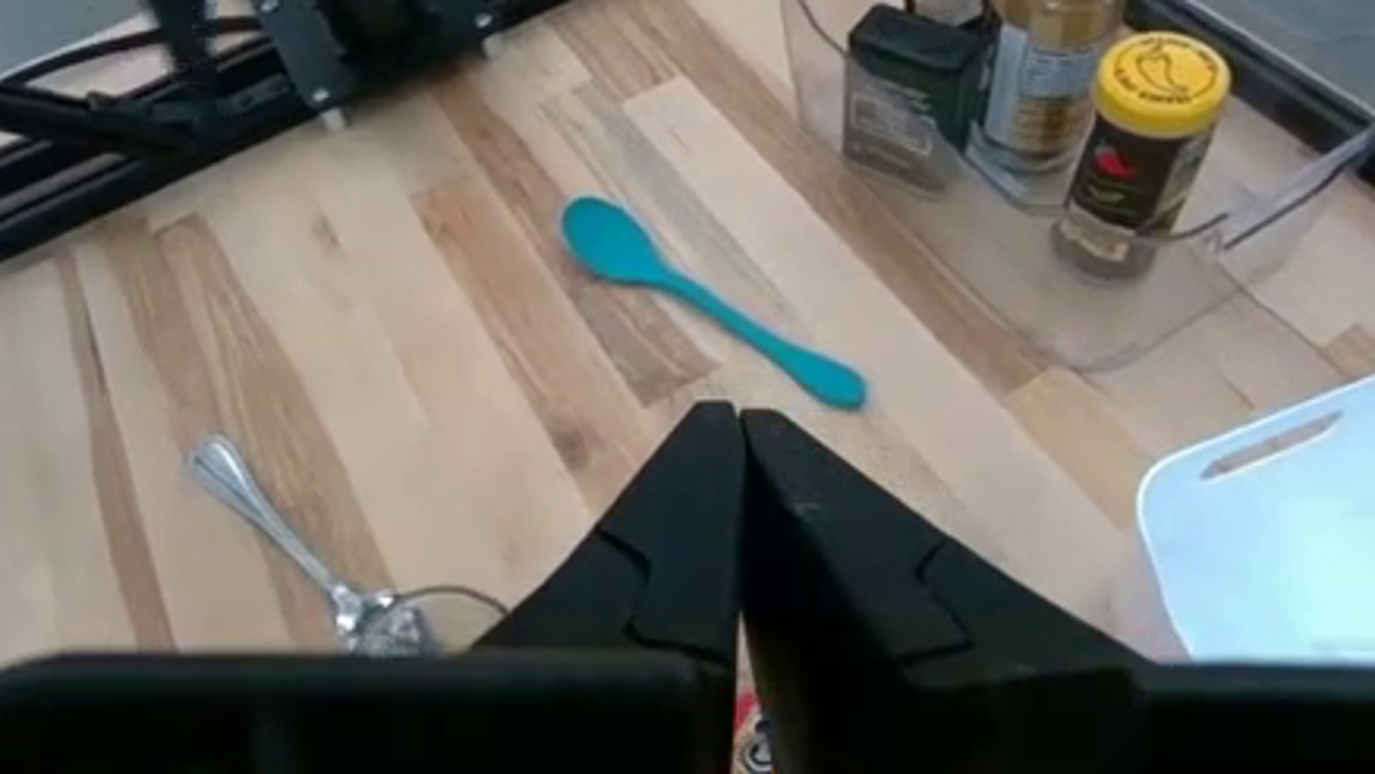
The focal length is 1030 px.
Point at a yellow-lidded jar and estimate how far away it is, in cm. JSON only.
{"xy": [1165, 77], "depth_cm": 40.4}
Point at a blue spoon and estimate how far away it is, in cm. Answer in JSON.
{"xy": [605, 237], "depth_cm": 52.2}
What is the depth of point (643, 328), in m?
0.496
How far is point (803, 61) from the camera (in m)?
0.534
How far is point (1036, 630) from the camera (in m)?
0.061
